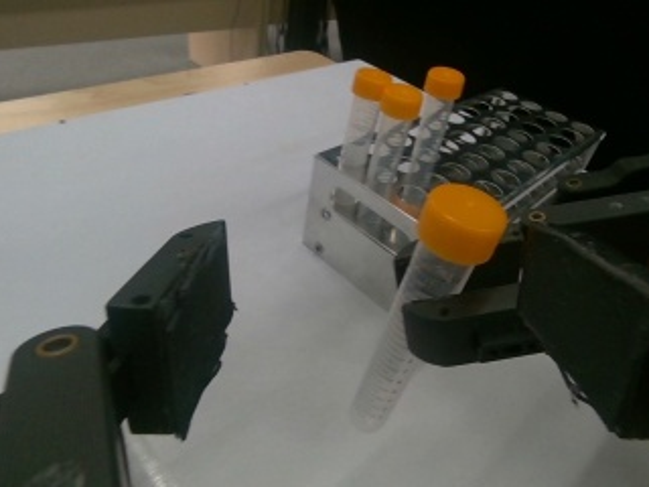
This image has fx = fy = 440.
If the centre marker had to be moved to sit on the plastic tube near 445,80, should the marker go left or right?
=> right
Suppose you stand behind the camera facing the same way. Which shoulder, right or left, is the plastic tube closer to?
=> right
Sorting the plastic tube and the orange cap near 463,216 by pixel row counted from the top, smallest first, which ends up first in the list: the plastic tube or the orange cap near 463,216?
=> the plastic tube
